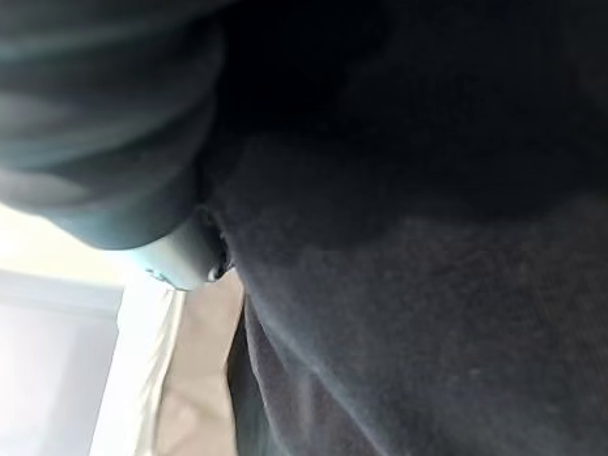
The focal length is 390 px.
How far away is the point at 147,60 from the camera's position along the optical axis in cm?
7.3

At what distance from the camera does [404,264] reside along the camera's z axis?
0.08 metres

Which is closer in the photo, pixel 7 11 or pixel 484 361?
pixel 7 11

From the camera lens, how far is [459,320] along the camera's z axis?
7.8 centimetres

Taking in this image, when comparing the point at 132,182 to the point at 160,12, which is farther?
the point at 132,182

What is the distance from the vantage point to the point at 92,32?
64 millimetres

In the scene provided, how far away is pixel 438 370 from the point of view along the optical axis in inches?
3.16

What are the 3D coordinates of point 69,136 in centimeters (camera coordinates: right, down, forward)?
(-4.6, -1.8, 7.8)

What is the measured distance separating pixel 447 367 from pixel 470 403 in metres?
0.01

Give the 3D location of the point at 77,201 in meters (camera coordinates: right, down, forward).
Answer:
(-0.052, -0.006, 0.091)

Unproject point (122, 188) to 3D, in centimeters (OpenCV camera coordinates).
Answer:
(-4.2, -0.9, 9.1)

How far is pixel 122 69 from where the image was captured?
72mm

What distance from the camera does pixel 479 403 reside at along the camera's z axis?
88 millimetres

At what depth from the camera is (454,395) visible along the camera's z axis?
0.08 meters

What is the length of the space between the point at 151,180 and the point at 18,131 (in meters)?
0.03

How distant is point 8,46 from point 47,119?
15mm

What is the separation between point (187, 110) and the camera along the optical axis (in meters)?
0.09
